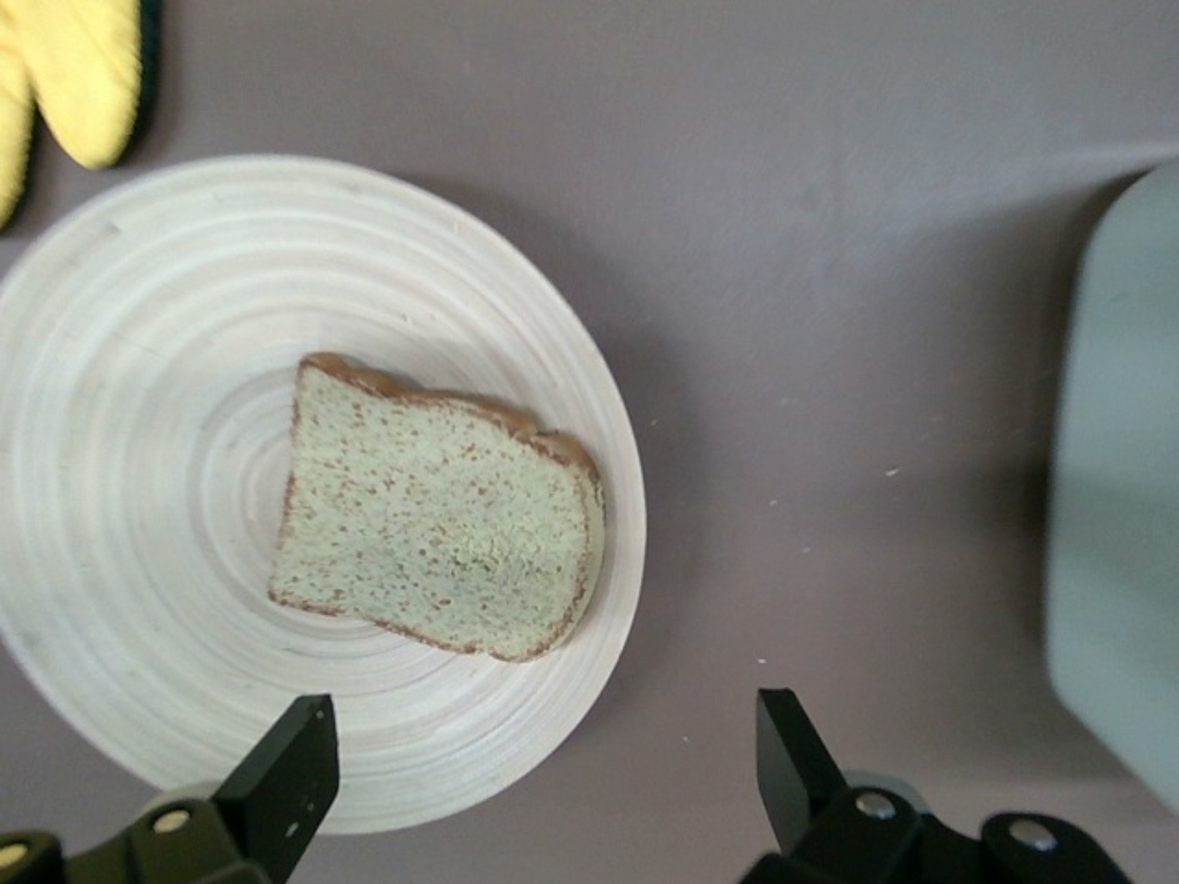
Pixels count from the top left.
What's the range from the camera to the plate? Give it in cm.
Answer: 31.4 centimeters
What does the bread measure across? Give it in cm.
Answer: 14.3 centimeters
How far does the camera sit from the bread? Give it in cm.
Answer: 30.8 centimeters
